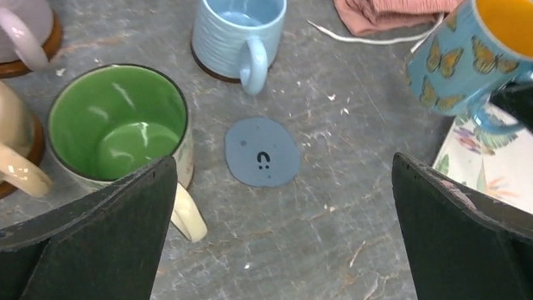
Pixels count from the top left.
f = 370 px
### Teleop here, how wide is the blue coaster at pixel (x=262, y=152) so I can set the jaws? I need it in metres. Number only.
0.084

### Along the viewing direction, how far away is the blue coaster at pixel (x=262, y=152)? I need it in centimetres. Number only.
42.1

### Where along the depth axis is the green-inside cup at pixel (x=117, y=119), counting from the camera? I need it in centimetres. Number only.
36.0

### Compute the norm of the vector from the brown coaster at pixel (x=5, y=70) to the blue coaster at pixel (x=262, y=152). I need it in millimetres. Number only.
280

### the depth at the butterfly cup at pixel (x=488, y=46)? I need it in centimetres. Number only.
30.3

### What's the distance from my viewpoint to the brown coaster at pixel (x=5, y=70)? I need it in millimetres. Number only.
382

